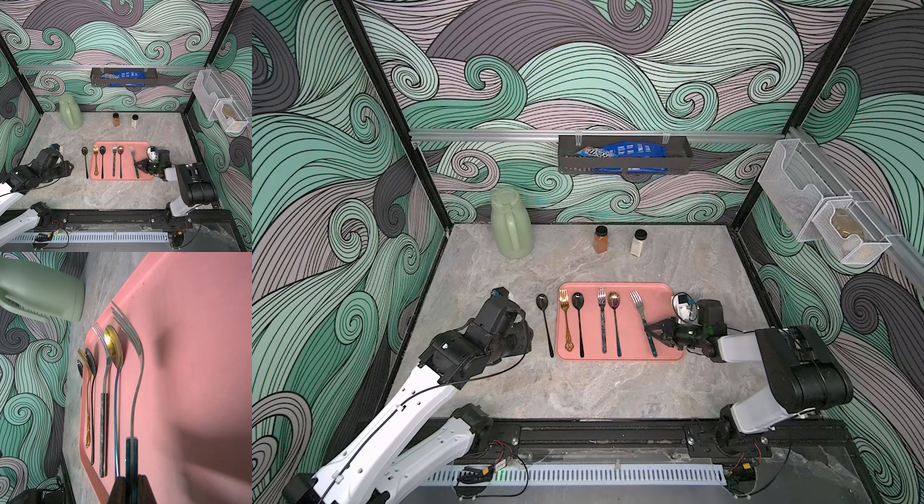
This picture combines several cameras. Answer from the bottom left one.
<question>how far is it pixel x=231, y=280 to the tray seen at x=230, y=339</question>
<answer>about 0.030 m</answer>
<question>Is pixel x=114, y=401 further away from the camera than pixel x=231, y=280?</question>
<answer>yes</answer>
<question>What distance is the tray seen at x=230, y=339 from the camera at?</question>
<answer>about 0.071 m</answer>
